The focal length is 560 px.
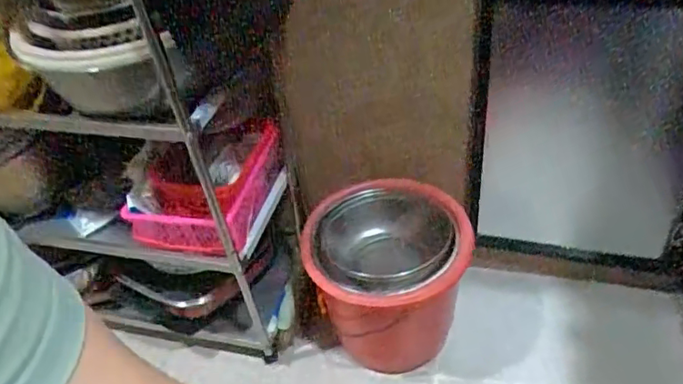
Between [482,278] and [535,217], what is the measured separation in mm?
190

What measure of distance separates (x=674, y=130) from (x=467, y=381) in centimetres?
63.6

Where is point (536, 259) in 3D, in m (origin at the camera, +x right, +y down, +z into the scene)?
(0.451, 0.157, 1.290)

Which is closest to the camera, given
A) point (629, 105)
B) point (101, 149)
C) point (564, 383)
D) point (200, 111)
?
point (200, 111)

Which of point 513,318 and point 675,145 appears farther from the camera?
point 513,318

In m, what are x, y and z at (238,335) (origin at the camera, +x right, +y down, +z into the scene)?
(-0.227, 0.316, 1.236)

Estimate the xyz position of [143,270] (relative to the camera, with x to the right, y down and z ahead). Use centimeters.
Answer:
(-39.0, 15.5, 110.5)

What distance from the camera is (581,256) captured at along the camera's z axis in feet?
4.103

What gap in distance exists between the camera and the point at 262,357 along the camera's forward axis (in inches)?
49.22

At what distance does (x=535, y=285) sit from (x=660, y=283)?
257 mm

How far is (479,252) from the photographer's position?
1.328 m

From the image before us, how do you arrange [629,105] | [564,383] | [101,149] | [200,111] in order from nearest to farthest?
[200,111]
[101,149]
[629,105]
[564,383]

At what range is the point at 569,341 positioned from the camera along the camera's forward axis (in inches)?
47.50

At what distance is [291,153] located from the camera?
1.014 m

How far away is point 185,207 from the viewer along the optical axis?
0.996 metres

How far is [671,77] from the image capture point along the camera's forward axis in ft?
3.097

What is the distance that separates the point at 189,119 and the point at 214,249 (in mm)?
305

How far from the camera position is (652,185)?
3.632 ft

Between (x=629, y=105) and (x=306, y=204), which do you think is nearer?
(x=629, y=105)

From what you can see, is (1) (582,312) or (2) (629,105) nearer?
(2) (629,105)

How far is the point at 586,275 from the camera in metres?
1.253

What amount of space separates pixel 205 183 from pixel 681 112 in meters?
0.844

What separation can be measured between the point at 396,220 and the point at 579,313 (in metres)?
0.477
